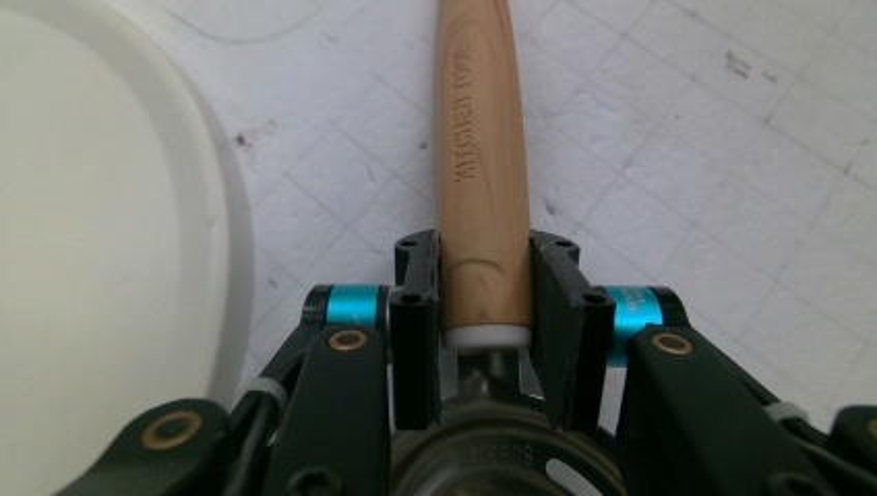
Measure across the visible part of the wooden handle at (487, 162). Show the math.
Actual size ≈ 1.8 cm
Edge pixels: (437, 164), (524, 161)
Size in pixels = √((524 - 437)² + (164 - 161)²) = 87 px
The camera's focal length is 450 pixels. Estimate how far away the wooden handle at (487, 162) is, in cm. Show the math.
Distance from the camera = focal length · actual size / size in pixels = 450 · 1.8 / 87 = 9.3 cm
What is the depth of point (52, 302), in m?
0.107
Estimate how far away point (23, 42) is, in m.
0.127
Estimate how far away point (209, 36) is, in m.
0.139
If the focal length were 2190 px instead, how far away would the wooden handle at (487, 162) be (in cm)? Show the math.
Distance from the camera = focal length · actual size / size in pixels = 2190 · 1.8 / 87 = 45.3 cm
